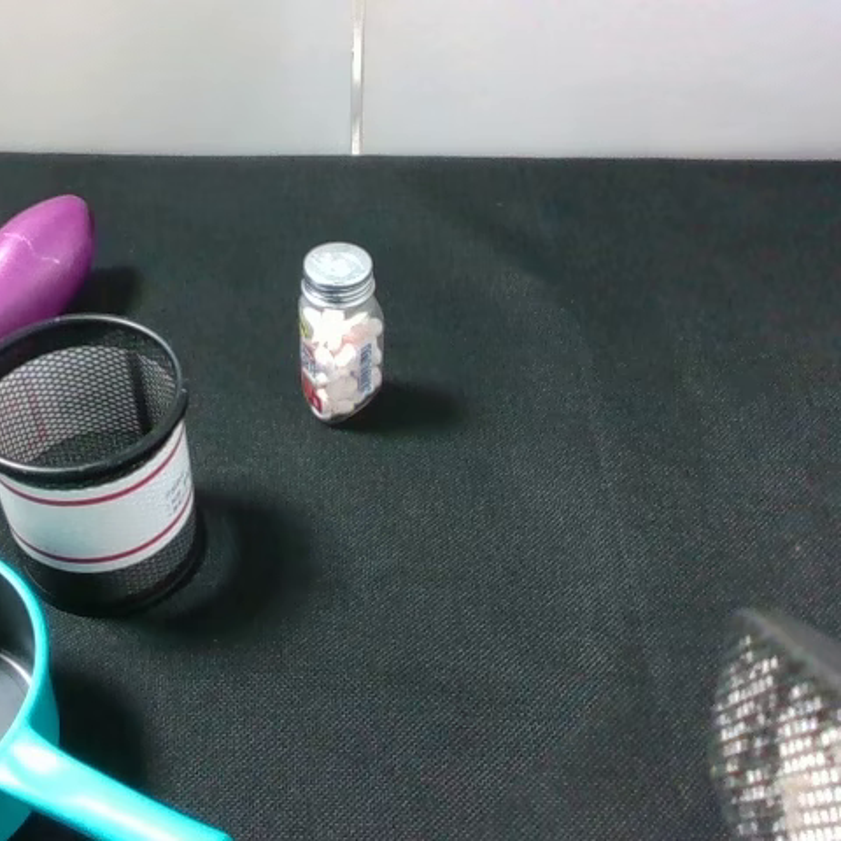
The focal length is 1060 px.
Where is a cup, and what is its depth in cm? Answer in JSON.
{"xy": [72, 410], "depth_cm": 43.7}
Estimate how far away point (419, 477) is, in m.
0.469
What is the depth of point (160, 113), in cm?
65.9
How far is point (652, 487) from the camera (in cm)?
46.3
